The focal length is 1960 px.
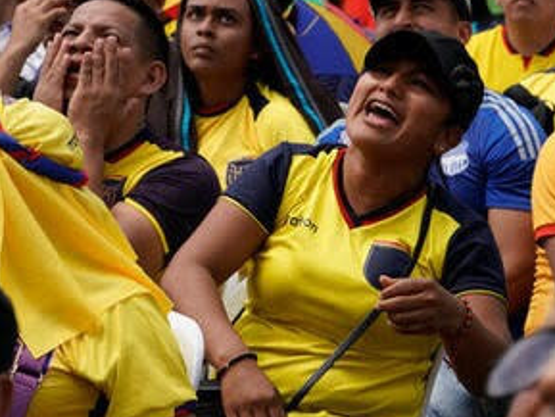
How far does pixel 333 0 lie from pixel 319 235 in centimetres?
420

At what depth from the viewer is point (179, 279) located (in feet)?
14.4

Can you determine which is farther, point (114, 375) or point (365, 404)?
point (365, 404)

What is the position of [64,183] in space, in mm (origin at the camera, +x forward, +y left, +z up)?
(3832, 412, 49)

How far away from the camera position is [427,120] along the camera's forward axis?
438 cm

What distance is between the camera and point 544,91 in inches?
240

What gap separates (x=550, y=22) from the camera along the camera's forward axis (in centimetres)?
683

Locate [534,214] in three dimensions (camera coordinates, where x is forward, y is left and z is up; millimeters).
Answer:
(4911, -646, -15)

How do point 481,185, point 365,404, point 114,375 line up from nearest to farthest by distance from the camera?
1. point 114,375
2. point 365,404
3. point 481,185

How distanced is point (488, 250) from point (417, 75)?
424 mm

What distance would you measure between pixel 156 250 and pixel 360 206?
0.60 meters

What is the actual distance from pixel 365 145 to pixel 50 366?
1.04m

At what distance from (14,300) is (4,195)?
20 cm

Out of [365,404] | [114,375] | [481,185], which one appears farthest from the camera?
[481,185]

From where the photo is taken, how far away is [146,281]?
12.5ft

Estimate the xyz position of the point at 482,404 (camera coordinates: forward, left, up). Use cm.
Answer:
(477, -50, -48)

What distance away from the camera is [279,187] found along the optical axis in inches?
176

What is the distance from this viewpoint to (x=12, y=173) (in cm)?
376

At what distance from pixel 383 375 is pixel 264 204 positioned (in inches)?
18.7

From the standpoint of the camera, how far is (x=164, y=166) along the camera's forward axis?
501cm

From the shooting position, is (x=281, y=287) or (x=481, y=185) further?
(x=481, y=185)

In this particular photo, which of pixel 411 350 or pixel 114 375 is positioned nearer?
pixel 114 375

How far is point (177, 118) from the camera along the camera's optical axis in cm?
588
